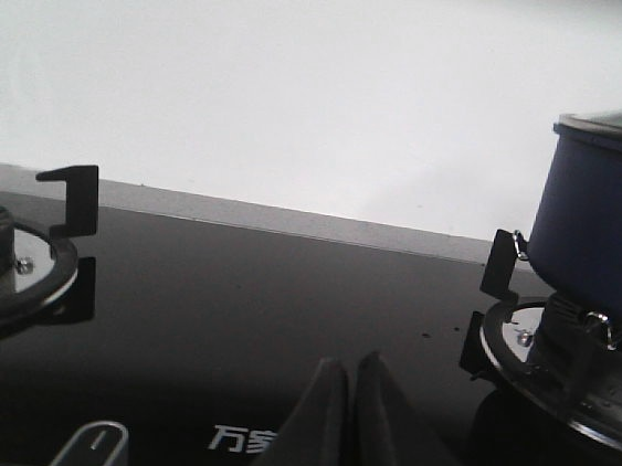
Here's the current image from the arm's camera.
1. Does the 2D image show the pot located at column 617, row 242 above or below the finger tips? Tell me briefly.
In the 2D image, the pot located at column 617, row 242 is above the finger tips.
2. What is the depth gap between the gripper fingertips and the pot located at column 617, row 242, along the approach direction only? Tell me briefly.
Something like 0.154 m.
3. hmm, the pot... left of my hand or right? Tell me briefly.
Right.
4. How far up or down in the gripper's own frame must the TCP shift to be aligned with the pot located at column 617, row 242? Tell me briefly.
Go 0.023 m down.
